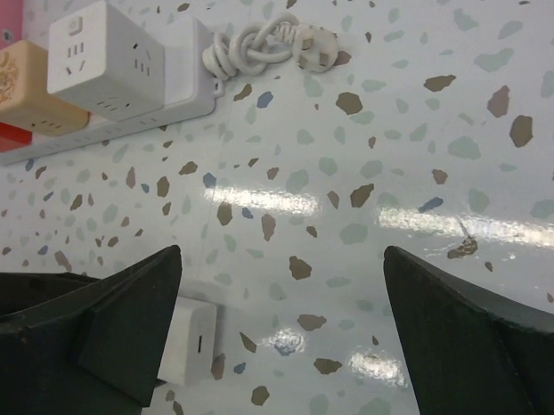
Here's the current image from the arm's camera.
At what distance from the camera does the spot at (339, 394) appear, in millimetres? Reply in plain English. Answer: The estimated depth of the spot at (339, 394) from the camera is 231 millimetres.
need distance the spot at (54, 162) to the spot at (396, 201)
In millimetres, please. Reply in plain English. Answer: The direct distance between the spot at (54, 162) and the spot at (396, 201) works out to 358 millimetres.
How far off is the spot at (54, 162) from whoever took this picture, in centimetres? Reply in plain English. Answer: Measured from the camera, the spot at (54, 162) is 38.3 centimetres away.
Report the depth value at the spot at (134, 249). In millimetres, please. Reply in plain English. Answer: Relative to the camera, the spot at (134, 249) sits at a depth of 321 millimetres.
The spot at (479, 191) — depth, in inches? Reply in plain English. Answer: The spot at (479, 191) appears at a camera distance of 8.5 inches.
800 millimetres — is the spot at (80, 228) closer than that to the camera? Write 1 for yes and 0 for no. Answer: 1
